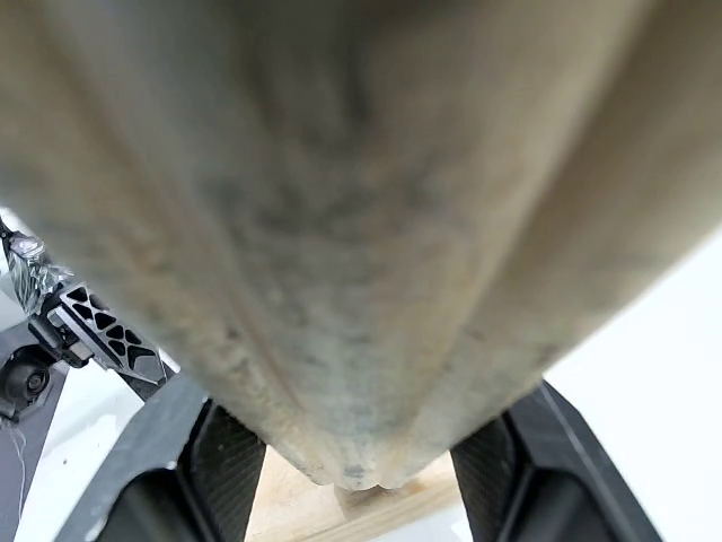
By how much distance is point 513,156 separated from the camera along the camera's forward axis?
34mm

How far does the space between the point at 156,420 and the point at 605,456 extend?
0.076 m

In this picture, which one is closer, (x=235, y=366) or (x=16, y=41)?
(x=16, y=41)

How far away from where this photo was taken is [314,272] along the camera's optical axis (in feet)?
0.137

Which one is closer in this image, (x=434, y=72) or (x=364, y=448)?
(x=434, y=72)

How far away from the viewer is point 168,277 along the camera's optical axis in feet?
0.145

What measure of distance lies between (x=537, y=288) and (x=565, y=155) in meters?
0.016

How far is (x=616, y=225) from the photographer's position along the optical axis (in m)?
0.038

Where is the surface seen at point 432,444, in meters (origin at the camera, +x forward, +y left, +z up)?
(0.072, -0.016, -0.032)

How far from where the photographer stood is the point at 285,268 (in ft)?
0.137

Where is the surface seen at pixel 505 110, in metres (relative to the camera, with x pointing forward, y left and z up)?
(0.032, -0.014, 0.017)

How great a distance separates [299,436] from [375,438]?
1.6 cm

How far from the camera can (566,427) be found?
0.058 meters

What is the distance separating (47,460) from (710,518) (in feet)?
1.602

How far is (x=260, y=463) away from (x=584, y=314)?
0.234ft

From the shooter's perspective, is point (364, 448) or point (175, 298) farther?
point (364, 448)

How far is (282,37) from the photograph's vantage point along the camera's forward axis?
0.029 meters

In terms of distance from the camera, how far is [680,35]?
1.15 inches

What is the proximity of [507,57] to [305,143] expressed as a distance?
0.064 feet

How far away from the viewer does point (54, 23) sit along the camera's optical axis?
0.030 metres

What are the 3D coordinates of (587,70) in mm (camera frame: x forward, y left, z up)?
(31, -21, 20)
